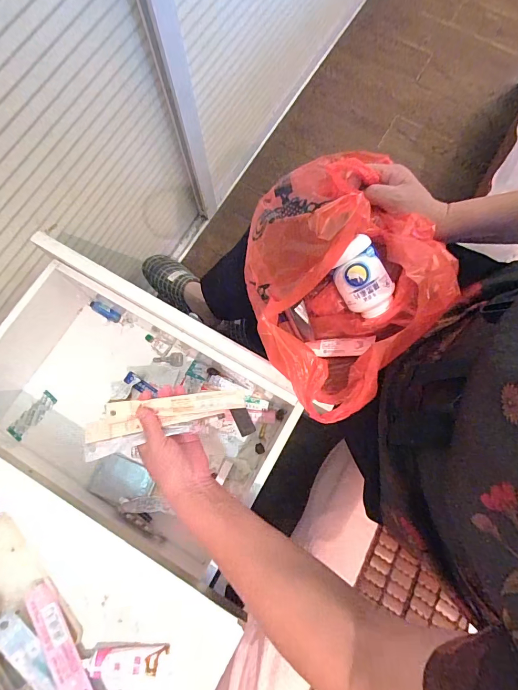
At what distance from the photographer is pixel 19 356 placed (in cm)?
64.9

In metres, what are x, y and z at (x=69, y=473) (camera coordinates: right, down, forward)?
(-0.314, 0.213, 0.588)

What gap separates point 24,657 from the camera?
1.178ft

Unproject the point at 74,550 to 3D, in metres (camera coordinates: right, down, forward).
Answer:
(-0.213, 0.238, 0.411)

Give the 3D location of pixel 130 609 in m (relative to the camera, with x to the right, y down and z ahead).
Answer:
(-0.145, 0.297, 0.399)

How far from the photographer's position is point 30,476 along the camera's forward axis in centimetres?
43.4

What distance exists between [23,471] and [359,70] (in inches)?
61.61

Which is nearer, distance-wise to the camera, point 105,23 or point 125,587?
point 125,587

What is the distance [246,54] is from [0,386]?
3.269ft

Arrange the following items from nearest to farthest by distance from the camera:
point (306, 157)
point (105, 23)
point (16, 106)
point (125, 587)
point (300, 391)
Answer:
point (300, 391)
point (125, 587)
point (16, 106)
point (105, 23)
point (306, 157)

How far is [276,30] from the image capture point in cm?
103.4

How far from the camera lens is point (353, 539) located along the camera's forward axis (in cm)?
51.6

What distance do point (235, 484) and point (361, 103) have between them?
1.333 metres

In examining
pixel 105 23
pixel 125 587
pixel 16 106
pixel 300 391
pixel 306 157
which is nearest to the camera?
pixel 300 391

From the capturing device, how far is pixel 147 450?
43.8 centimetres

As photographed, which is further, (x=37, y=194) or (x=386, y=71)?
(x=386, y=71)

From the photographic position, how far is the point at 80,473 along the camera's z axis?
58.8cm

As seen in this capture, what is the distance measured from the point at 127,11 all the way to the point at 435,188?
3.472 ft

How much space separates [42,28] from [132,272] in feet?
1.870

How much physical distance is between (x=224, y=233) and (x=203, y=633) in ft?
3.339

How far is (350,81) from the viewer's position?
4.189 ft

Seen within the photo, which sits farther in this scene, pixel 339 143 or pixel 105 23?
pixel 339 143

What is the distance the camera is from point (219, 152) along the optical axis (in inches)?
40.26
